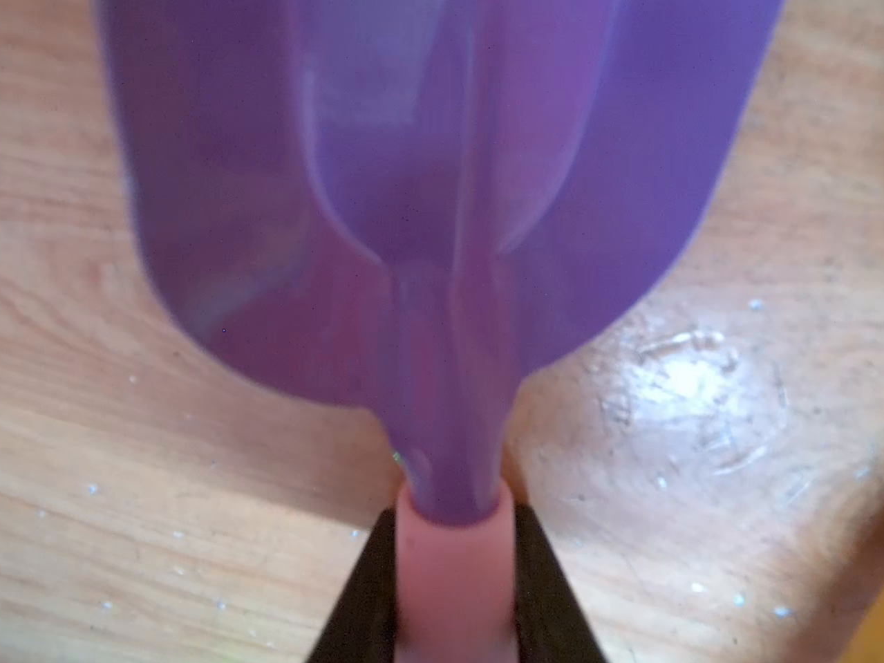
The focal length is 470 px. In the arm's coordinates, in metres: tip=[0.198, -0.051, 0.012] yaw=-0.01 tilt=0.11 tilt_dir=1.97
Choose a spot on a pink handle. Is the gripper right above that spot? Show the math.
Pink handle: at (455, 655)
Going straight down, the gripper lands at: (451, 531)
Offset right in the image ≈ 0.001 m
Offset up in the image ≈ 0.001 m
Image right, in the arm's axes = (cos(yaw), sin(yaw)) = (cos(-0.01), sin(-0.01)) = (1.000, -0.010)
Image up, in the arm's axes = (-sin(yaw), cos(yaw)) = (0.010, 1.000)
Move = offset right · image right + offset up · image up = 0.001 · (1.000, -0.010) + 0.001 · (0.010, 1.000) = (0.001, 0.001) m
Target = tip + move = (0.198, -0.051) + (0.001, 0.001) = (0.199, -0.050) m
Length of the move = √(0.001² + 0.001²) = 0.001 m
Lined up (within 0.02 m)? 0.001 < 0.02, so yes
